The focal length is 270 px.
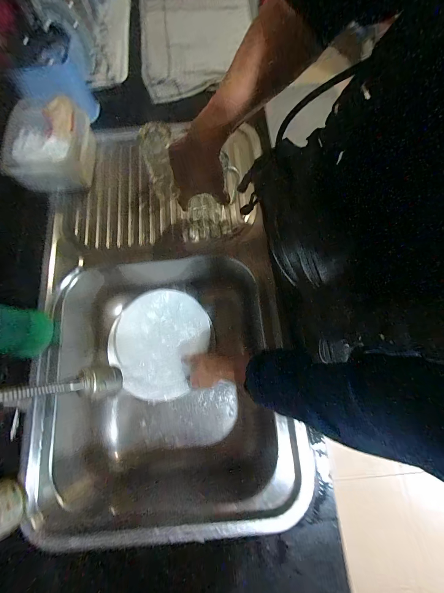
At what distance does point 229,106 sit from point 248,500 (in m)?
0.598

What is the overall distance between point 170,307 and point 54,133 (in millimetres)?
451

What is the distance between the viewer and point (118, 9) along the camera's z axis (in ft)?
2.589

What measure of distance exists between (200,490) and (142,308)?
1.374 feet

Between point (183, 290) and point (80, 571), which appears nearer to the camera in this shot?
point (80, 571)

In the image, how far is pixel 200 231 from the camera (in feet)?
1.916

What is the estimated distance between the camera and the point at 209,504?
44.7 cm

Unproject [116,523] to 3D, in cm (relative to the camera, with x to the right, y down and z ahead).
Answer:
(-17.2, 37.0, 43.3)

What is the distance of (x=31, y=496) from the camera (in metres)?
0.445

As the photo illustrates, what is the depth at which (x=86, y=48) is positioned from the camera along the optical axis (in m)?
0.619

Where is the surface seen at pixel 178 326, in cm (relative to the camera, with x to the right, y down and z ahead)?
(-11.0, 7.6, 68.0)

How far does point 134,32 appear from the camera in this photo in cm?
77.2

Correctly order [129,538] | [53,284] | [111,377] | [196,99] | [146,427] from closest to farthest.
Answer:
1. [111,377]
2. [129,538]
3. [53,284]
4. [146,427]
5. [196,99]

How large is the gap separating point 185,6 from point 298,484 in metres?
1.250

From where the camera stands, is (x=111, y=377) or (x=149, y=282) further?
(x=149, y=282)

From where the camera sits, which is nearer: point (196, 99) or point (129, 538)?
point (129, 538)

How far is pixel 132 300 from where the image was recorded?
2.282 ft

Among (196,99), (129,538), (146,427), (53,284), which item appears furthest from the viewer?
(196,99)

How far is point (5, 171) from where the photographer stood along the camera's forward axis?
53.8cm

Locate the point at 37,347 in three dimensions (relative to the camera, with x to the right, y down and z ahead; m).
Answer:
(-0.349, 0.097, 0.502)

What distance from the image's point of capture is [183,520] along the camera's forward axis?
1.422 feet

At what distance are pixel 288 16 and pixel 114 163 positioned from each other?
1.539ft

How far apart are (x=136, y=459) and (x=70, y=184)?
2.101 feet
